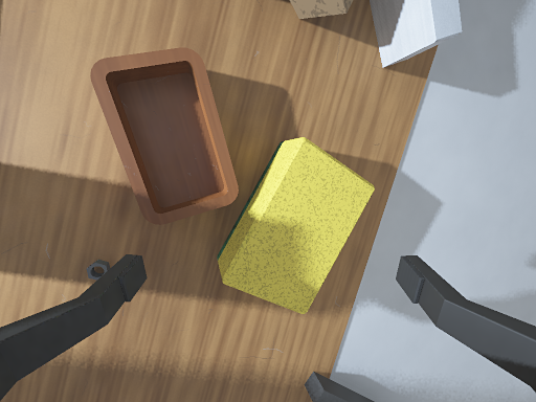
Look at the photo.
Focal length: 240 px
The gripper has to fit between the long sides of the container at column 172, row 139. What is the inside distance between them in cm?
3.9 cm

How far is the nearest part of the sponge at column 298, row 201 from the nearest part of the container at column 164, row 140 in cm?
1.2 cm

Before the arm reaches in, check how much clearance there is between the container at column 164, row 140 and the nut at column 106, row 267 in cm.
3.9 cm

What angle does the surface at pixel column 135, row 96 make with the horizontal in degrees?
0 degrees

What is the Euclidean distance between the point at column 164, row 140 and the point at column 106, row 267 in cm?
7.9 cm

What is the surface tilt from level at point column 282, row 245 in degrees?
0 degrees

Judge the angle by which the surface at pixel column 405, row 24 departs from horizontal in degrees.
90 degrees

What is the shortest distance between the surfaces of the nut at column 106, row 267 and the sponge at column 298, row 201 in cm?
6.1 cm

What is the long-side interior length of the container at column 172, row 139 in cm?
6.8 cm

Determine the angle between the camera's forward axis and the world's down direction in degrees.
19 degrees

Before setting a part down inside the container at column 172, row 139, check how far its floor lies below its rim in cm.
1.7 cm

